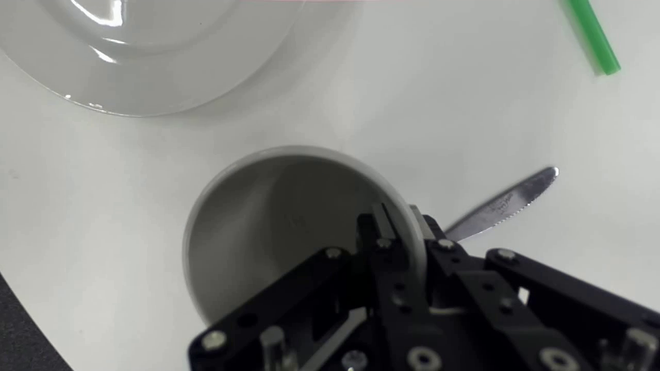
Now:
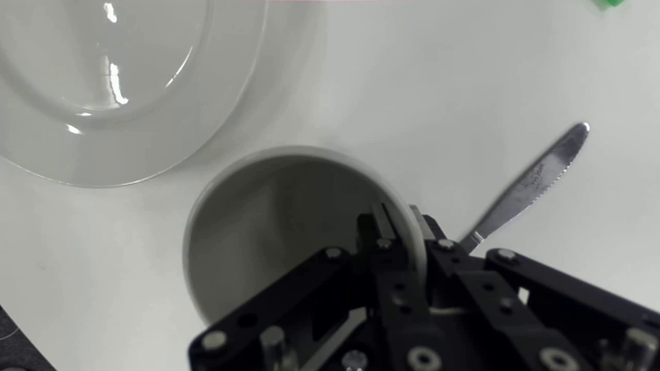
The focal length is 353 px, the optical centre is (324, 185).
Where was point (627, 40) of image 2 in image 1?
[608, 107]
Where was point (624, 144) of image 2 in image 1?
[581, 194]
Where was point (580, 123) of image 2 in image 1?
[551, 167]
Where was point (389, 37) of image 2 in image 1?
[411, 47]
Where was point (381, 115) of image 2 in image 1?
[386, 115]
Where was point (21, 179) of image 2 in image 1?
[22, 85]
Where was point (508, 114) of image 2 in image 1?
[495, 144]
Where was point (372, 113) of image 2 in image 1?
[378, 111]
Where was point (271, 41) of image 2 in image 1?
[304, 21]
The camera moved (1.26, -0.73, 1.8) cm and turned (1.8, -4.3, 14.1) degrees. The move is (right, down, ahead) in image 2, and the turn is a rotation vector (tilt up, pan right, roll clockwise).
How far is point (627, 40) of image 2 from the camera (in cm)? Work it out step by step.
Match in image 1: (608, 107)
Lens distortion: small
With the camera's turn undone = (608, 107) rotated by (-1.8, 4.3, -14.1) degrees = (623, 40)
Shift in x = 623 - 627 = -4 px, too small to triangulate
Depth by eye ~ 19.8 cm
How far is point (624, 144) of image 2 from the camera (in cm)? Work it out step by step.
Match in image 1: (581, 194)
Lens distortion: small
With the camera's turn undone = (581, 194) rotated by (-1.8, 4.3, -14.1) degrees = (619, 136)
Shift in y = 136 - 144 = -8 px, too small to triangulate
Depth by eye ~ 21.0 cm
